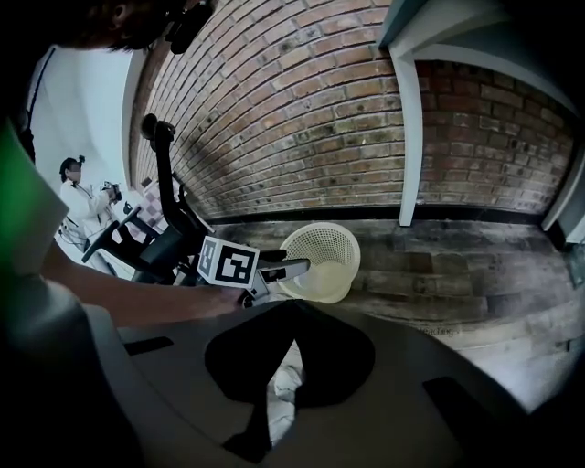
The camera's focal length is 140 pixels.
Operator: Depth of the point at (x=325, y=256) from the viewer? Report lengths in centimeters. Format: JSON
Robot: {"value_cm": 60.5}
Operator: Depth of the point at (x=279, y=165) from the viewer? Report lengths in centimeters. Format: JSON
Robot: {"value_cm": 66.0}
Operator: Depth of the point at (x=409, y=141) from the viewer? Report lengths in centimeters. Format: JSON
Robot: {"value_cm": 33.0}
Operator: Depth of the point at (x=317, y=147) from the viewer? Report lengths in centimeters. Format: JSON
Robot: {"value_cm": 52.5}
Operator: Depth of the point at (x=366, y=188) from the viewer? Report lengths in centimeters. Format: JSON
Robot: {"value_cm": 59.3}
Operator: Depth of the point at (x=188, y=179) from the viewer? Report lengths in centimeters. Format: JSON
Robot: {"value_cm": 101.2}
